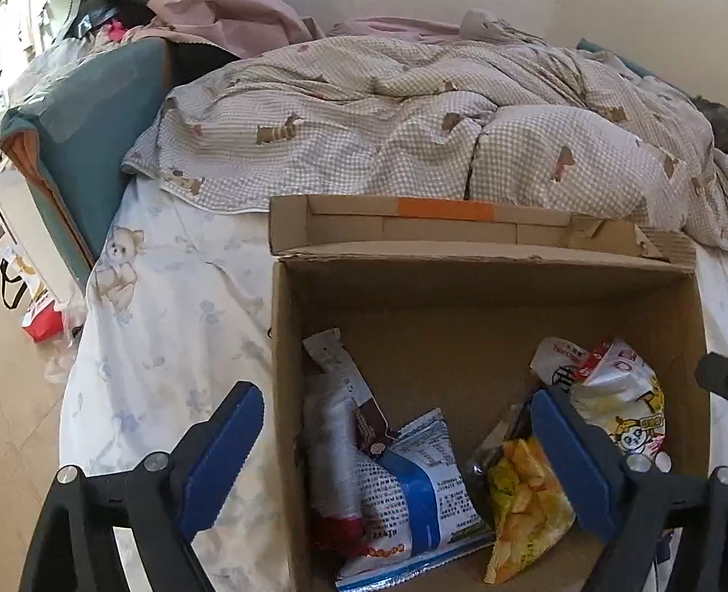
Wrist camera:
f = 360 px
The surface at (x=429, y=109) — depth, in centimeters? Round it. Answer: 45 centimeters.
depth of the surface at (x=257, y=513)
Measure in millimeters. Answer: 213 millimeters.
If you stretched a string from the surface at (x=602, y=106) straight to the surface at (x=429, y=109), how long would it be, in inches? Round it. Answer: 12 inches.
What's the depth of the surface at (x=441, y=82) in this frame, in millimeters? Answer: 465 millimeters.
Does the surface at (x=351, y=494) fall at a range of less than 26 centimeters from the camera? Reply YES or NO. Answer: YES.
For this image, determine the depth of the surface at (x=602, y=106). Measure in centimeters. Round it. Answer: 44 centimeters.
